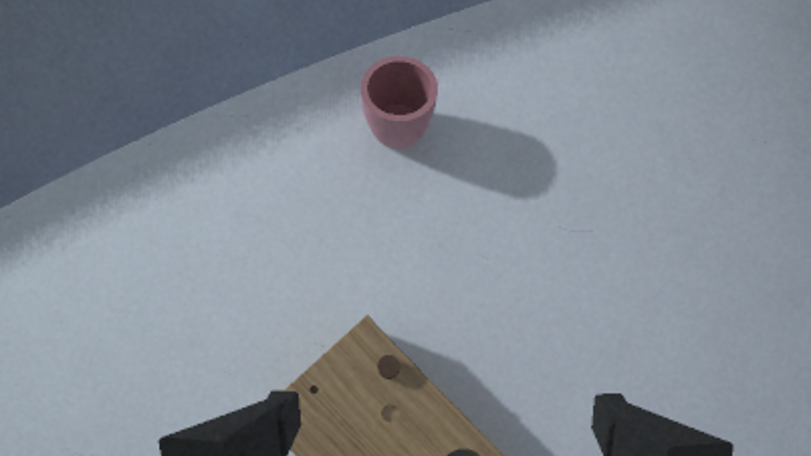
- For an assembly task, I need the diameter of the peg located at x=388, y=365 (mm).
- 12 millimeters
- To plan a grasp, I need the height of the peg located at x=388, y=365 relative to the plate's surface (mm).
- 9 millimeters
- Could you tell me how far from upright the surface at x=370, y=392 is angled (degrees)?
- 90°
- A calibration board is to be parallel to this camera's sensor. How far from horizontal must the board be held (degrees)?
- 20°
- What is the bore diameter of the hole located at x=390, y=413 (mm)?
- 9 millimeters
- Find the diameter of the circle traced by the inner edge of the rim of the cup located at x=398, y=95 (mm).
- 38 millimeters
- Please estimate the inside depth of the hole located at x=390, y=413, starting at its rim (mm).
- 3 millimeters
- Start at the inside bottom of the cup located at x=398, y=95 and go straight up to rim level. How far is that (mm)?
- 44 millimeters
